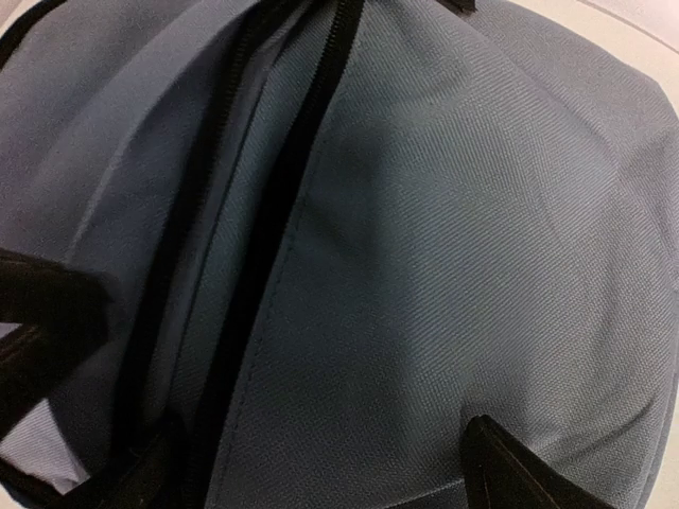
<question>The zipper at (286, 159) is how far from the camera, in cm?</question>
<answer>The depth of the zipper at (286, 159) is 10.4 centimetres.</answer>
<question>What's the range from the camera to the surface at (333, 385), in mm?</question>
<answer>Relative to the camera, the surface at (333, 385) sits at a depth of 93 millimetres.</answer>
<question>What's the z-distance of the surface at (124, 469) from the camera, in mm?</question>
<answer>The z-distance from the camera to the surface at (124, 469) is 63 millimetres.</answer>
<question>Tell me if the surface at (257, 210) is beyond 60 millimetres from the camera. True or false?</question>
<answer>True.</answer>
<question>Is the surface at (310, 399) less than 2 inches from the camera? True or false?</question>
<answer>False.</answer>
